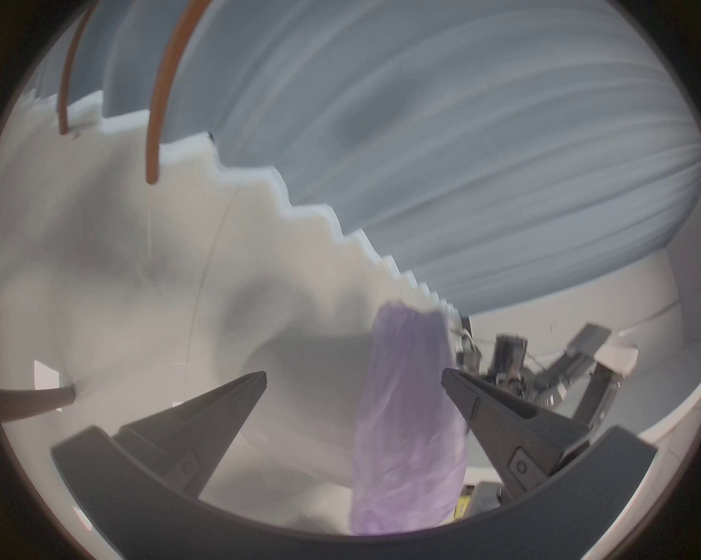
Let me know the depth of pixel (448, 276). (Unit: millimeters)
1021mm

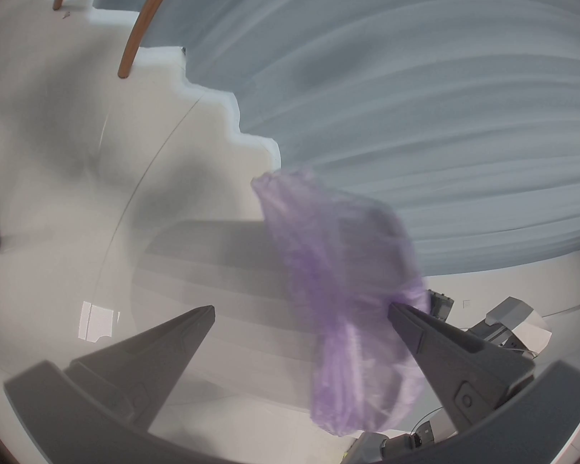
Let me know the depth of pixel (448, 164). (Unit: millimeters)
471mm

